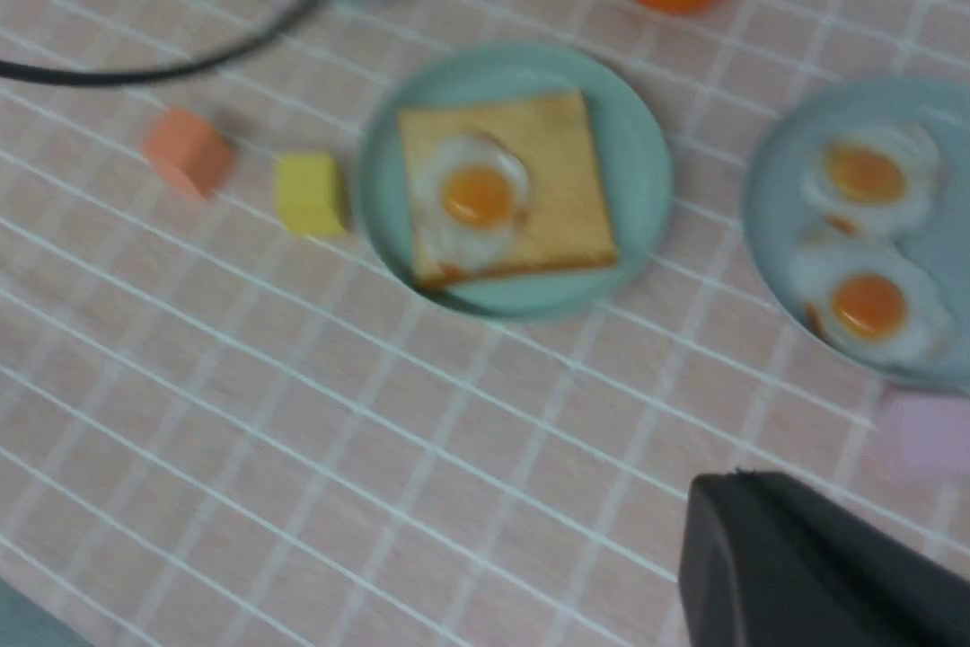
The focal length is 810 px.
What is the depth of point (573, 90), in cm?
48.7
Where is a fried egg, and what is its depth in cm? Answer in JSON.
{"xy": [870, 182], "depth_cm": 46.3}
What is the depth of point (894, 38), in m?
0.511
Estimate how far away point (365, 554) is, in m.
0.434
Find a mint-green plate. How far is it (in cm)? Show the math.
Location: (507, 70)
Opposite edges: (355, 181), (671, 181)
Span in pixels = 671 - 355 = 316 px
Actual span: about 18.7 cm
Distance from the camera = focal length * actual span / span in pixels = 810 * 18.7 / 316 = 47.9 cm
